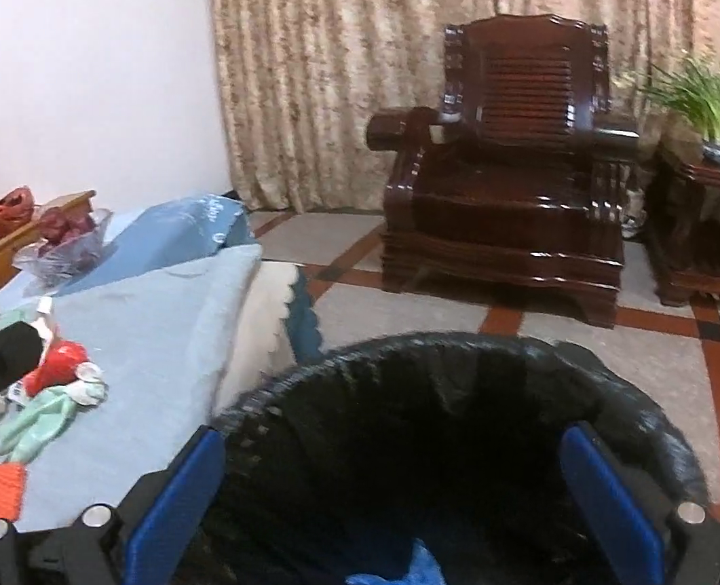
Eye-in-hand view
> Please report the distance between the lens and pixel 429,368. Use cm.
32.7 centimetres.
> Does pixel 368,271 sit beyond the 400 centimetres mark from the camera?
Nope
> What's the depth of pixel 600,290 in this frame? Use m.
Roughly 1.067 metres from the viewpoint.
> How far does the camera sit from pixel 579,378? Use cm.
Somewhere near 26.3 centimetres.
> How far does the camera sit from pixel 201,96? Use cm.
The depth is 229.7 centimetres.
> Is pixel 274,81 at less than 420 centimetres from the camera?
Yep
